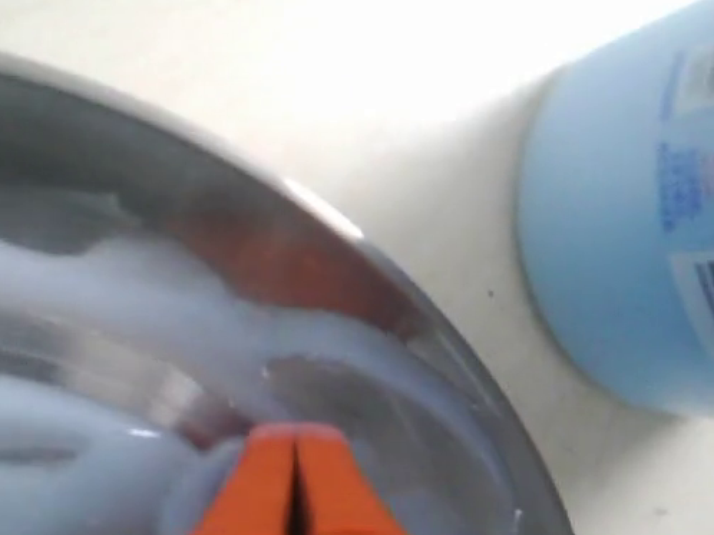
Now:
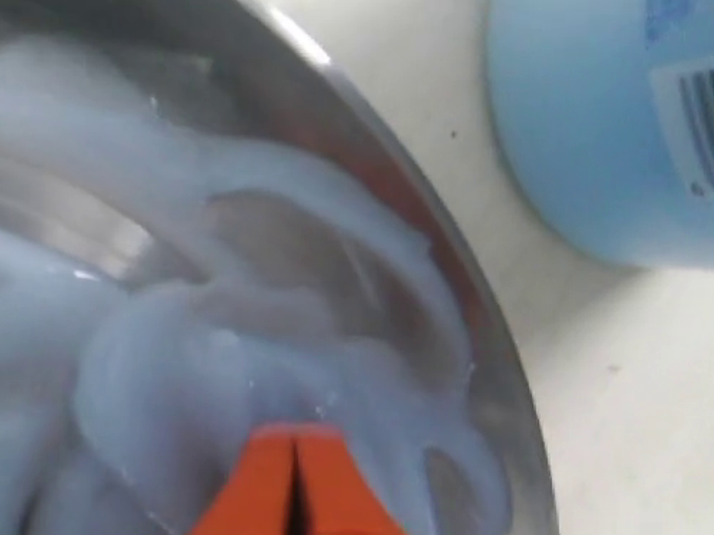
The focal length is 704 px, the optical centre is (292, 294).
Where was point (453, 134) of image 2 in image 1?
[490, 294]
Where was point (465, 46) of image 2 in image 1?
[498, 216]
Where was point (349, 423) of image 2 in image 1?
out of view
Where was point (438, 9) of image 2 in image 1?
[472, 186]
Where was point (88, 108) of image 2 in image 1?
[167, 290]
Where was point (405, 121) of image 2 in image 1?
[445, 284]
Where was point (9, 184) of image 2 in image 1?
[98, 359]
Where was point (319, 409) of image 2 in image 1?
out of view
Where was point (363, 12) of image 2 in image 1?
[405, 193]
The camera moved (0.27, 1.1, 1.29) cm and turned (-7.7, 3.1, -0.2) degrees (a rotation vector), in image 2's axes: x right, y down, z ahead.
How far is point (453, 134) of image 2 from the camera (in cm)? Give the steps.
Match in image 1: (490, 294)
Lens distortion: small
Corrected for the turn = (490, 294) rotated by (7.7, -3.1, 0.2) degrees = (451, 200)
Shift in y = 200 − 134 = 66 px
Pixels from centre = 200 − 294 = -94 px
Depth = (focal length × move down − pixels from centre × move ahead) / shift = (704 × 1.1 − (-94) × 1.29) / 66 = (774.4 − (-121.26)) / 66 = 895.66 / 66 = 13.6 cm
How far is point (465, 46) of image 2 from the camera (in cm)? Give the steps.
Match in image 1: (498, 216)
Lens distortion: small
Corrected for the turn = (498, 216) rotated by (7.7, -3.1, 0.2) degrees = (462, 121)
Shift in y = 121 − 46 = 75 px
Pixels from centre = 121 − 294 = -173 px
Depth = (focal length × move down − pixels from centre × move ahead) / shift = (704 × 1.1 − (-173) × 1.29) / 75 = (774.4 − (-223.17)) / 75 = 997.57 / 75 = 13.3 cm
